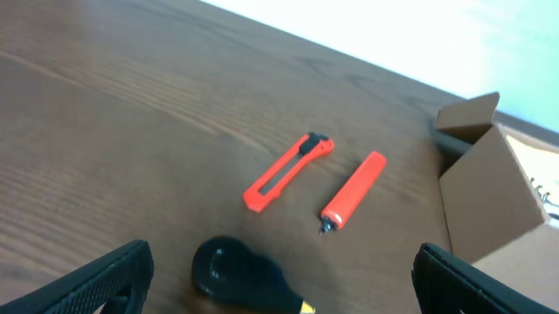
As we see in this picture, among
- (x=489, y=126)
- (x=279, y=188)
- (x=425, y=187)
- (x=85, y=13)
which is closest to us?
(x=279, y=188)

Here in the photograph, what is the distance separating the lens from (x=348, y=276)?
24.5cm

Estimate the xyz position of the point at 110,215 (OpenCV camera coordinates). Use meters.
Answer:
(-0.137, 0.047, 0.225)

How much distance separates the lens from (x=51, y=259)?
194 millimetres

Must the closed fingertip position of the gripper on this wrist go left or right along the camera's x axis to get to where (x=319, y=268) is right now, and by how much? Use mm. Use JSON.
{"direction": "right", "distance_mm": 33}

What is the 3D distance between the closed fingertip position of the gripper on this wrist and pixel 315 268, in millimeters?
162

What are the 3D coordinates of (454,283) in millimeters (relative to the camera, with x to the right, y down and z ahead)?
(45, 33, 73)

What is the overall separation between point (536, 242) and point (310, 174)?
0.202 metres

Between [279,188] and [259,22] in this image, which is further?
[259,22]

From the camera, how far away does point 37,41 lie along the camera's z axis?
1.139 feet

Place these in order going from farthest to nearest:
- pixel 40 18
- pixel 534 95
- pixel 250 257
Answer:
pixel 534 95 > pixel 40 18 > pixel 250 257

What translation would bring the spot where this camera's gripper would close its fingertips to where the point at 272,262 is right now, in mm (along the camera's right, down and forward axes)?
(-7, 48, 126)

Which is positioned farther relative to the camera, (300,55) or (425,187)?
(300,55)

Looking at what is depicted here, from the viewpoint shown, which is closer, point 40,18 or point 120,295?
point 120,295

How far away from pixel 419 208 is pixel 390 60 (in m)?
0.359

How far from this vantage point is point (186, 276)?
8.30 inches

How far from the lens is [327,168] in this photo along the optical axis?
33.0 centimetres

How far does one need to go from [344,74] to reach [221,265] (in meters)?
0.409

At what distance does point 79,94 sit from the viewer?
30.6 cm

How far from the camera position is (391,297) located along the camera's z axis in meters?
0.242

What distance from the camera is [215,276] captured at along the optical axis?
0.199 meters

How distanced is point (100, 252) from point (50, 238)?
0.036m

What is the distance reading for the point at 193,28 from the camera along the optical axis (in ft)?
1.557

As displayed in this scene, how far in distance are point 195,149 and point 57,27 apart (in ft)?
0.922

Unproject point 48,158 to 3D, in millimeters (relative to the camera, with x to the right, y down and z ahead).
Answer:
(-204, 1, 245)

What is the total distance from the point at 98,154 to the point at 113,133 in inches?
1.23

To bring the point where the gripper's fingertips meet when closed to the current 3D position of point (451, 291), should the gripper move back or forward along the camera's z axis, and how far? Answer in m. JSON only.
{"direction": "back", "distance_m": 0.020}
